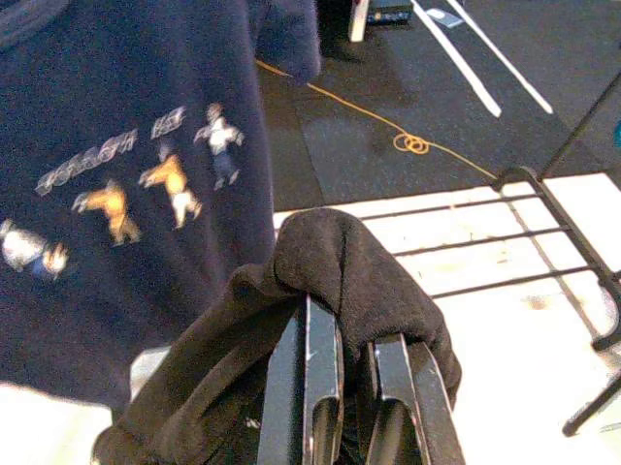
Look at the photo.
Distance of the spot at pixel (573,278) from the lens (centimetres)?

Close to 95.5 centimetres.

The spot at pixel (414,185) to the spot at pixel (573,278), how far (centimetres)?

Around 44.3 centimetres, point to point.

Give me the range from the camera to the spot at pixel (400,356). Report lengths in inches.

Somewhere near 2.9 inches.

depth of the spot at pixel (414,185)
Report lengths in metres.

Approximately 1.073 metres.

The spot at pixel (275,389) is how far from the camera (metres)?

0.068 metres from the camera.

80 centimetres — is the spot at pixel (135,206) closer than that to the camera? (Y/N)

Y

